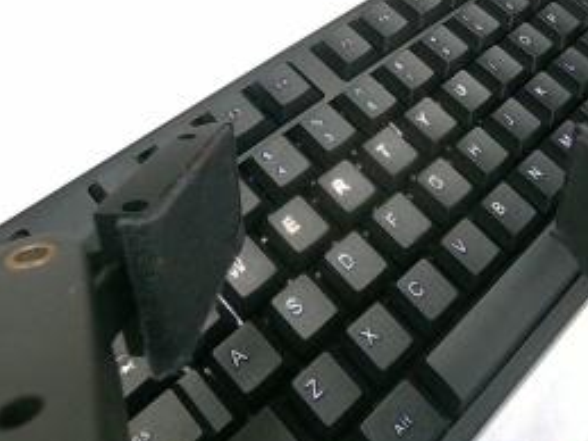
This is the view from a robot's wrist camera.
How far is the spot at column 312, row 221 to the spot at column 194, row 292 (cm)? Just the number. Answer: 5.6
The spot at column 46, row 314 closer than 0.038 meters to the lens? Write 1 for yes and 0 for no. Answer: 0
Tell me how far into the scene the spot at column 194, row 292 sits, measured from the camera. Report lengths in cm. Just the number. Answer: 9.3
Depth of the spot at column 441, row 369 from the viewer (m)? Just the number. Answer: 0.126
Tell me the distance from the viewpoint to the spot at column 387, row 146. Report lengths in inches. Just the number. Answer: 6.0
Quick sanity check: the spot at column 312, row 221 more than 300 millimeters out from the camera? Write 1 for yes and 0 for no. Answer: 0
